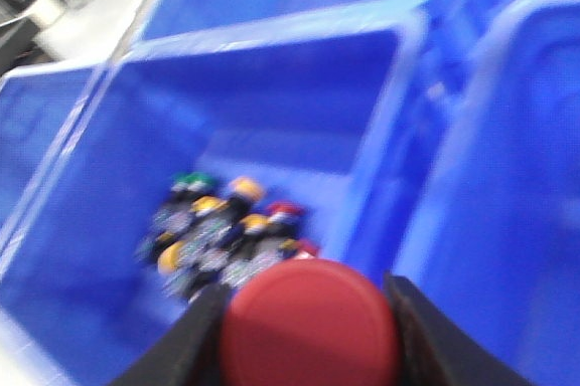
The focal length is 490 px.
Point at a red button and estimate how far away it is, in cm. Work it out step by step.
Location: (310, 341)
Edges: (221, 346), (398, 346)
Apparent size = 398 - 221 = 177 px
True size: about 3.5 cm
Depth = focal length * true size / apparent size = 490 * 3.5 / 177 = 9.7 cm
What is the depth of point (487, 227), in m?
0.285
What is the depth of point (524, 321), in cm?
34.1
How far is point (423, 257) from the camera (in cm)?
24.6
